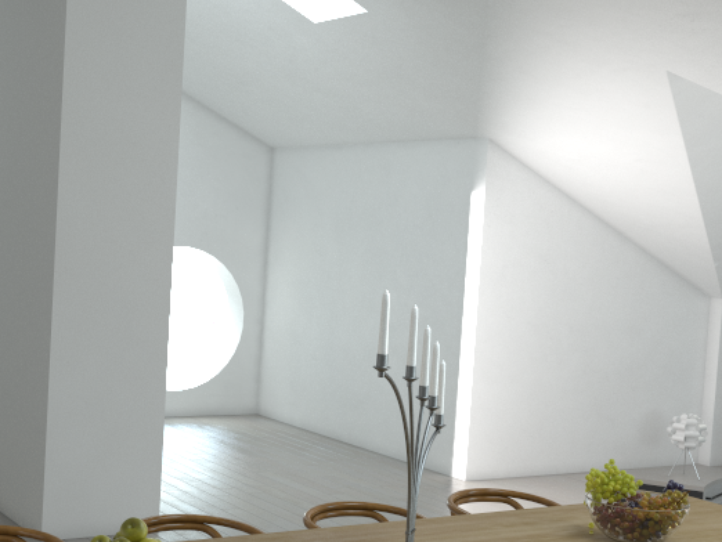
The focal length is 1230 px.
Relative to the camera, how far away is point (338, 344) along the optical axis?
1092 centimetres

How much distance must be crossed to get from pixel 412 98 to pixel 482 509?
305cm

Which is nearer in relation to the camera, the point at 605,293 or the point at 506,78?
the point at 506,78

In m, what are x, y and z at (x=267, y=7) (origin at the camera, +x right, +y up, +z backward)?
(-0.65, 1.83, -8.63)

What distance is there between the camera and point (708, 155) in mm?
8075

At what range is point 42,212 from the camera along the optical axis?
23.0 ft

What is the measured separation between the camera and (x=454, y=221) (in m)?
9.56

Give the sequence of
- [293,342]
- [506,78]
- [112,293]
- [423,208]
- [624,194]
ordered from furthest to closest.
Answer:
[293,342]
[423,208]
[624,194]
[506,78]
[112,293]

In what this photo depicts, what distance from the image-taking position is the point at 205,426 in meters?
11.2

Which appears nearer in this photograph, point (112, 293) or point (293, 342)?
point (112, 293)

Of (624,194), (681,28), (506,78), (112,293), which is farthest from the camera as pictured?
(624,194)

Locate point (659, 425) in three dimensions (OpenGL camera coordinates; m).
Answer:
(2.56, -1.33, -10.44)

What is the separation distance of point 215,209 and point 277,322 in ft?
4.06

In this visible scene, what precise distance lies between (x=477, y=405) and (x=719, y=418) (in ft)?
8.64

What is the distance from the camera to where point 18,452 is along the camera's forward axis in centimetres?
722

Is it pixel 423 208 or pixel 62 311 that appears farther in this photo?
pixel 423 208

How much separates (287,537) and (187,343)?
1517cm

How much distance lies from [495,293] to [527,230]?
0.57m

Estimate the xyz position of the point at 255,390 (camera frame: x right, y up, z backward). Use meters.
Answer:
(-1.04, -1.18, -12.09)

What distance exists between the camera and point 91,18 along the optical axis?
685 cm

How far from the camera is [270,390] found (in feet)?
39.1

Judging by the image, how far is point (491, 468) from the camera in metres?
9.45

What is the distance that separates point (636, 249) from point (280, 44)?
3.40 metres
